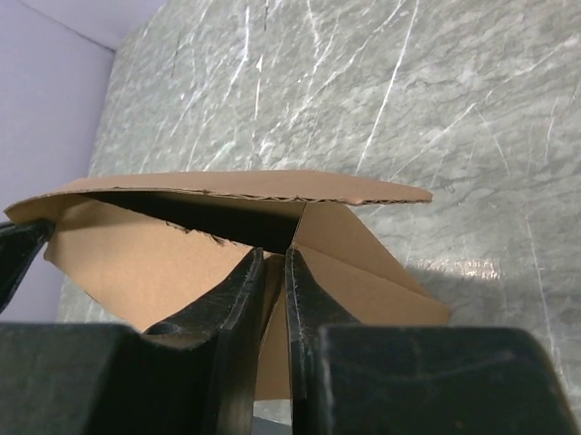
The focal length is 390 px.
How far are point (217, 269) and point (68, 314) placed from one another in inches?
26.31

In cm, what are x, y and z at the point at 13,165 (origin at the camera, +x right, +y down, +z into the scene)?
(-54.0, -10.1, 74.6)

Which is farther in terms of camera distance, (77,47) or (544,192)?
(77,47)

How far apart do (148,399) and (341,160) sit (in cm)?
35.4

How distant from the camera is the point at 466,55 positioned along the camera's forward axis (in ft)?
1.065

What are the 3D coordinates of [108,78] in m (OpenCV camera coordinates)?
(-0.438, -0.335, 0.923)

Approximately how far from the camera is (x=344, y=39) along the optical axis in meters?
0.423

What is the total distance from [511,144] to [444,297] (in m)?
0.122

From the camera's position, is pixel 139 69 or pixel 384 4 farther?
pixel 139 69

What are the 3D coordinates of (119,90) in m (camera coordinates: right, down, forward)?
(-0.367, -0.273, 0.823)

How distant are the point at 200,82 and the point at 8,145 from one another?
438 millimetres

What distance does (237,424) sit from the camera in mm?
86

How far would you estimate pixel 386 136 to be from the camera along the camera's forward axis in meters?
0.356

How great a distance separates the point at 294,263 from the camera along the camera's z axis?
0.125 meters

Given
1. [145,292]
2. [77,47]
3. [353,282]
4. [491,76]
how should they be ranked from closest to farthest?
1. [353,282]
2. [145,292]
3. [491,76]
4. [77,47]

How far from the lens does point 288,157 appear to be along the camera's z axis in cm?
43.3

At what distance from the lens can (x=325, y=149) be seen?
0.400 m

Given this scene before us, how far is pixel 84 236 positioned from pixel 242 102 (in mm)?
299

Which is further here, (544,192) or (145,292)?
(544,192)

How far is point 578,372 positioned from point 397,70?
27.8 cm

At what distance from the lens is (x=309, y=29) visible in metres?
0.467

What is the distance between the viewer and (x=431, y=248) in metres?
0.304

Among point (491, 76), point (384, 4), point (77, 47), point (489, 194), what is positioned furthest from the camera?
point (77, 47)
